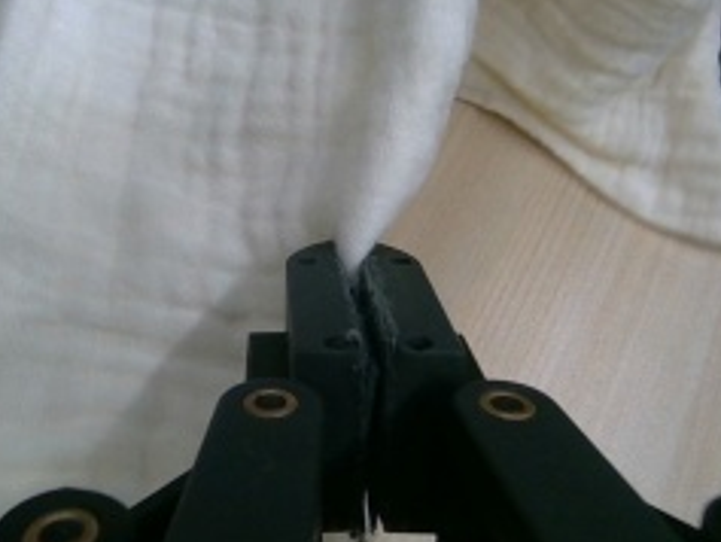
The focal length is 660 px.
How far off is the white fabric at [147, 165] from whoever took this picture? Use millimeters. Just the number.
140
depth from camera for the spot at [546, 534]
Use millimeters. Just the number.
55
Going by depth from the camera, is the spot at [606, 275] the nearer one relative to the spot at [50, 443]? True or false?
false
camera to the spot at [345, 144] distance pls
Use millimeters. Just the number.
139
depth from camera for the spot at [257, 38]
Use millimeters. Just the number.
150
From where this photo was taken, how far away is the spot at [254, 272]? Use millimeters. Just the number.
138
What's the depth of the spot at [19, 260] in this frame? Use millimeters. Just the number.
126
